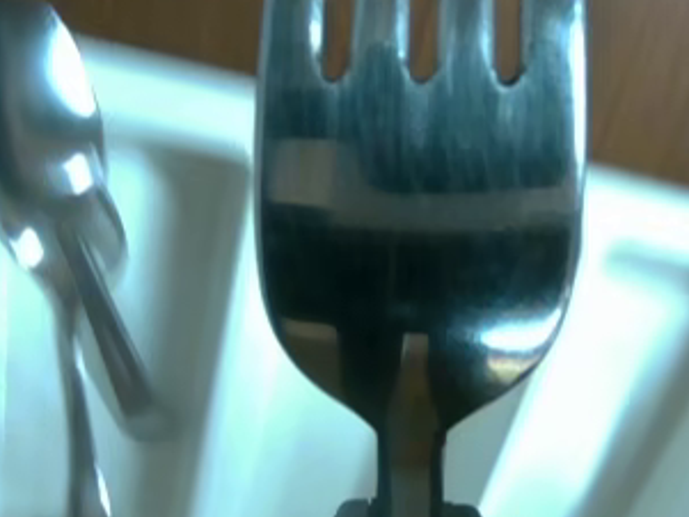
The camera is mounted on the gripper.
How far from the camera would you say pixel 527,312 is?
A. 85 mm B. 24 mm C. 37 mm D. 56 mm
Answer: A
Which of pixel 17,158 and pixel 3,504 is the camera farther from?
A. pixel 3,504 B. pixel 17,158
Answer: A
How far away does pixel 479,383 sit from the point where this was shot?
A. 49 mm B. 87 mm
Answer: B
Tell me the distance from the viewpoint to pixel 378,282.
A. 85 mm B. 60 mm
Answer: A
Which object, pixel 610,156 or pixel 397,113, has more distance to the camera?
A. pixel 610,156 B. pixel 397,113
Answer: A
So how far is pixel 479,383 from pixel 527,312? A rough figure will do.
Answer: 10 mm
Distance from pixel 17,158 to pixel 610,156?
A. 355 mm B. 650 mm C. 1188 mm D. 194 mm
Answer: D
